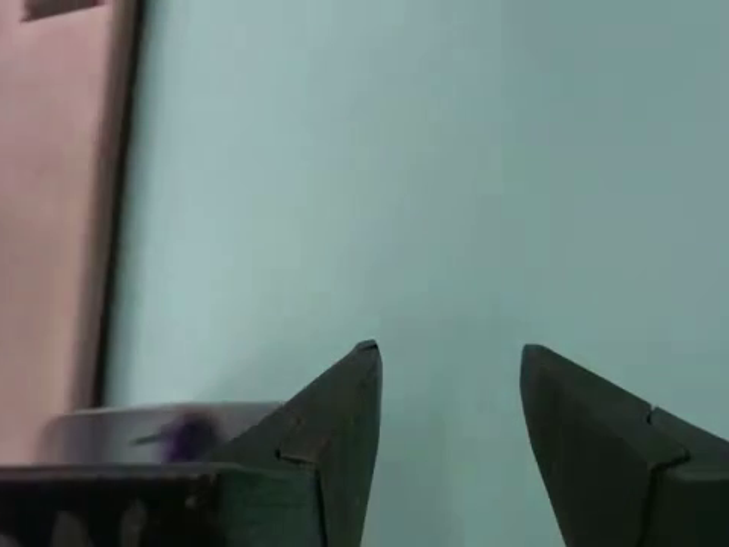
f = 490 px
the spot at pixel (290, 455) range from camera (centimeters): 6
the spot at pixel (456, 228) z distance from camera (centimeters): 30
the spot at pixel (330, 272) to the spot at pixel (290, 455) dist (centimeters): 27
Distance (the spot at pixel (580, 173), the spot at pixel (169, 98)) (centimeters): 35
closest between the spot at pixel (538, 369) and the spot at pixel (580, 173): spot at pixel (538, 369)
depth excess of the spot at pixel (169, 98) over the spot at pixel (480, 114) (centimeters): 13
